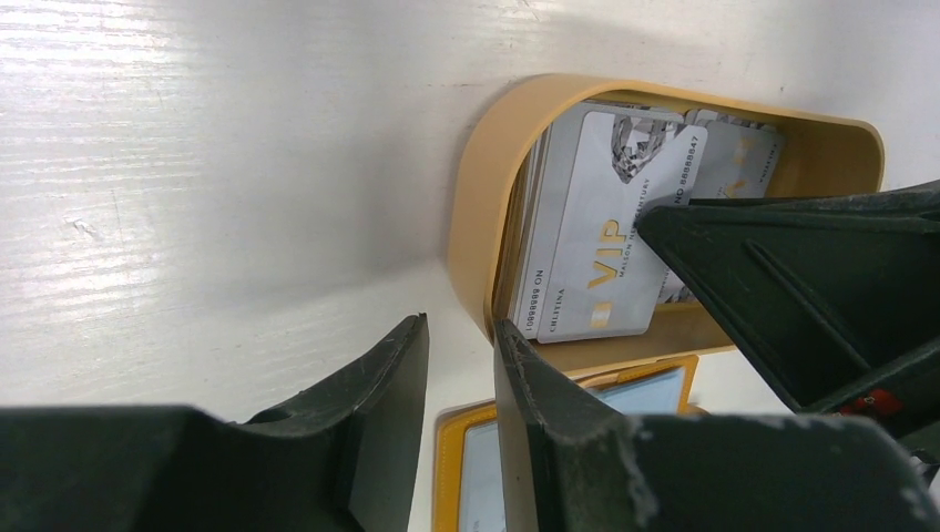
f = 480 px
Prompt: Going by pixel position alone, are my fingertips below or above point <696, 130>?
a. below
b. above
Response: a

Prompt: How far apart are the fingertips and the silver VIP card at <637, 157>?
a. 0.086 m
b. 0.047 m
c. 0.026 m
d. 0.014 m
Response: a

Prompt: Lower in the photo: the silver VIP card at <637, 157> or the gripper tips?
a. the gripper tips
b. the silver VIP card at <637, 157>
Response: a

